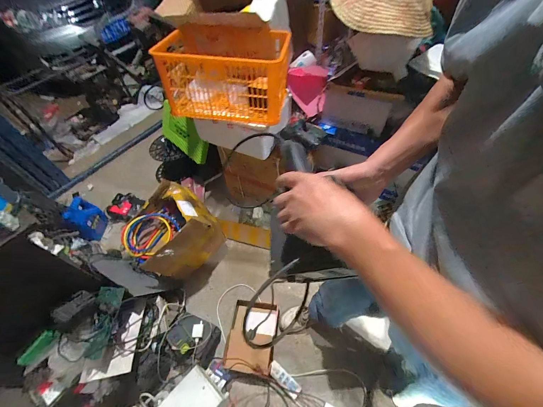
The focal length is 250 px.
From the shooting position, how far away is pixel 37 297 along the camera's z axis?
89.7cm

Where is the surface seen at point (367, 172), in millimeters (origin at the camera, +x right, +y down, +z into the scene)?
(164, -54, 430)

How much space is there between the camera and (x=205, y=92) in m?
0.99

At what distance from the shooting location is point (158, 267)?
1.15m

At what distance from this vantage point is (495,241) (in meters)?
0.24

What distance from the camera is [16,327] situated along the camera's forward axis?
2.852 feet

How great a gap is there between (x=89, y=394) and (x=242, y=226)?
100.5 centimetres

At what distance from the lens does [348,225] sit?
269 mm

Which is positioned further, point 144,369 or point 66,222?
point 66,222

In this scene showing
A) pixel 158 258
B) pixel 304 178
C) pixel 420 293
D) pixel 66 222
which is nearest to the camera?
pixel 420 293

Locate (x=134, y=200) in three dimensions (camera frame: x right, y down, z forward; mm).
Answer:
(-902, -17, 1652)

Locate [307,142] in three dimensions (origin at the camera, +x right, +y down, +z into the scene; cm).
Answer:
(15.7, -27.0, 110.9)

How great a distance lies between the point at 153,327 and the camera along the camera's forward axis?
1081mm

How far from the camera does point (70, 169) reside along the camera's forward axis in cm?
218.5

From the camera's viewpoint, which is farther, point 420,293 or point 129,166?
point 129,166

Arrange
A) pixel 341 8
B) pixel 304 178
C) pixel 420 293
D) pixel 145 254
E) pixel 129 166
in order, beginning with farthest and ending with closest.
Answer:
pixel 129 166, pixel 145 254, pixel 341 8, pixel 304 178, pixel 420 293

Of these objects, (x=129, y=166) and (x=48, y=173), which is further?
(x=129, y=166)

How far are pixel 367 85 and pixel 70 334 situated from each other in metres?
1.45

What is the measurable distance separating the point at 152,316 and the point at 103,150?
1.85 meters

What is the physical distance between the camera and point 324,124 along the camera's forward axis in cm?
132.7

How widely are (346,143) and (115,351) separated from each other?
1.31 metres

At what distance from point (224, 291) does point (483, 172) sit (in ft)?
4.14

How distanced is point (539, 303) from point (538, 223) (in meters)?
0.07
